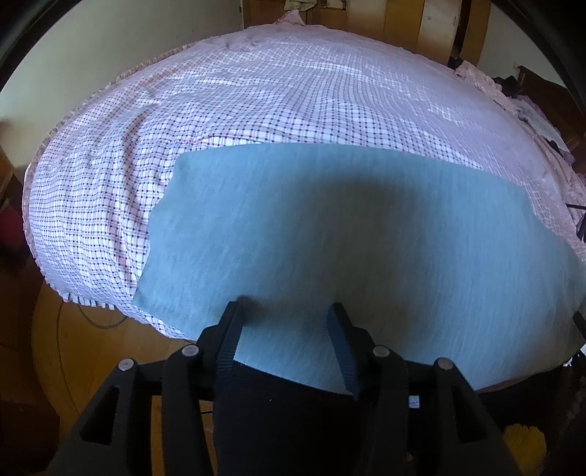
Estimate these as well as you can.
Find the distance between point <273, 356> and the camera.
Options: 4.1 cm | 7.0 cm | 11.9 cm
11.9 cm
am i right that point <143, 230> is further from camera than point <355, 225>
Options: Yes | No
Yes
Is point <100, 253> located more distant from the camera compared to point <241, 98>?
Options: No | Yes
No
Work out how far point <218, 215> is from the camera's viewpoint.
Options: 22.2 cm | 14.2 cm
14.2 cm
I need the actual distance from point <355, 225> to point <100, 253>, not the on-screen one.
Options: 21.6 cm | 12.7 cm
21.6 cm
